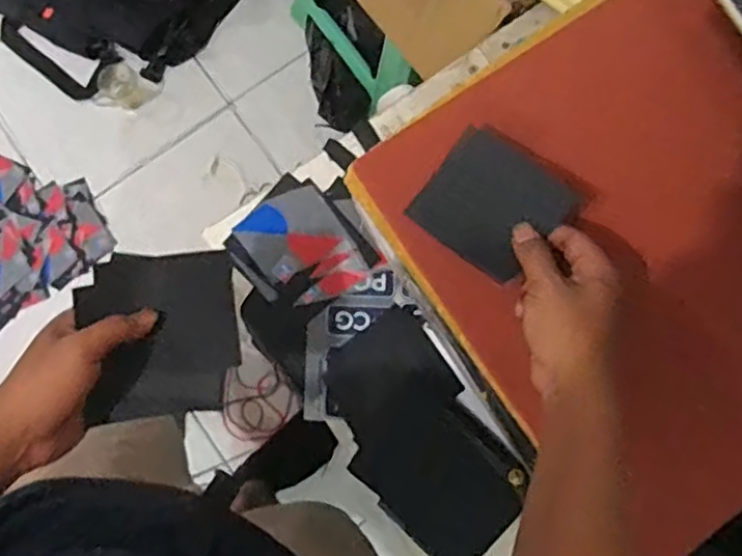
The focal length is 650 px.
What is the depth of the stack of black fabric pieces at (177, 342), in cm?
47.6
